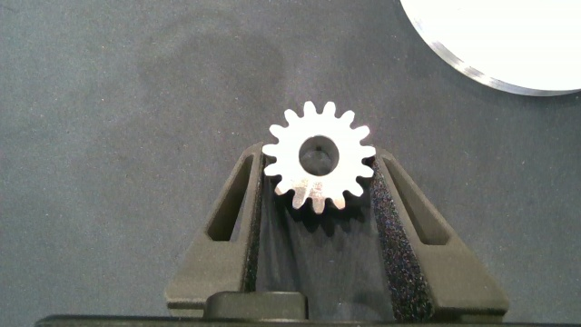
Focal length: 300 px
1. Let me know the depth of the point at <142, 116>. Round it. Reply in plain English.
The point at <142, 116> has a depth from the camera of 0.14 m.
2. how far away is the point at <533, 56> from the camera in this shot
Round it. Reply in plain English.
From where the picture was taken, the point at <533, 56> is about 0.14 m away.
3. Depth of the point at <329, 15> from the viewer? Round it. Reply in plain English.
The point at <329, 15> has a depth from the camera of 0.14 m.
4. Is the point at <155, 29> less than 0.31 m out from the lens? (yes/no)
yes
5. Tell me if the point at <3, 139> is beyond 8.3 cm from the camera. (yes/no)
yes
